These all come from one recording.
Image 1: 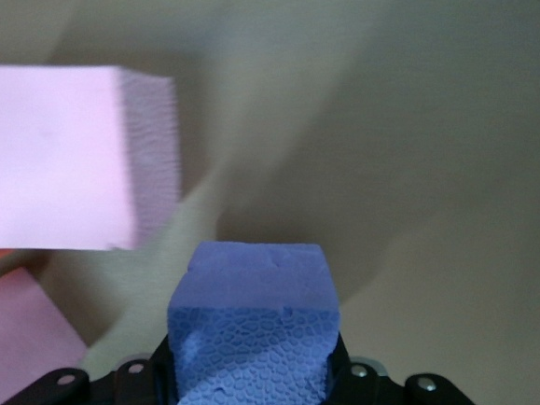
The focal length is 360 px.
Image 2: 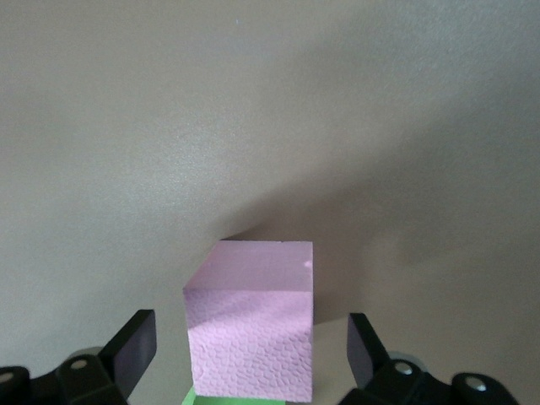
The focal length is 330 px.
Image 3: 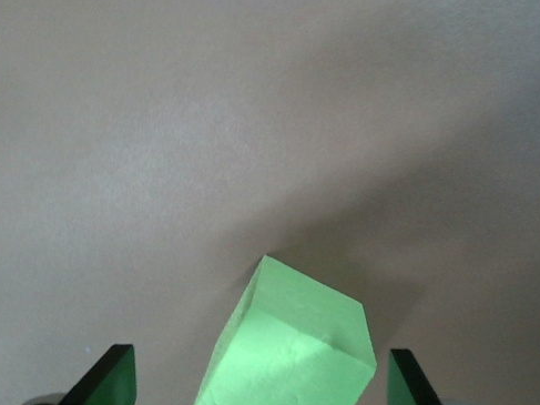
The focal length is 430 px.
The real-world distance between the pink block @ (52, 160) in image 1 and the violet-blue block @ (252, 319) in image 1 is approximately 8.4cm.
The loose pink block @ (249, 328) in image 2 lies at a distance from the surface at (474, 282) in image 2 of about 14.3cm.
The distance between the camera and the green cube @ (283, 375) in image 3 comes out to 17.8cm.
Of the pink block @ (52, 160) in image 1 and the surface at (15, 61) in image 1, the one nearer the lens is the pink block @ (52, 160) in image 1.
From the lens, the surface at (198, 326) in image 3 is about 24.5cm away.
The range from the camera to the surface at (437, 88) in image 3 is 20.6cm.
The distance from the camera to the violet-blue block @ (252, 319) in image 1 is 11.9cm.
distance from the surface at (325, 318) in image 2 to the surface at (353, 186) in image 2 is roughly 9.0cm
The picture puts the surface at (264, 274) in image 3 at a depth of 20.9cm.
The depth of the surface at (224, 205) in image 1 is 18.6cm.
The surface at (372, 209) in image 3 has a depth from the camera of 22.1cm.
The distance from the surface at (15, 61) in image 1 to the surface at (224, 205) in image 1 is 11.6cm.
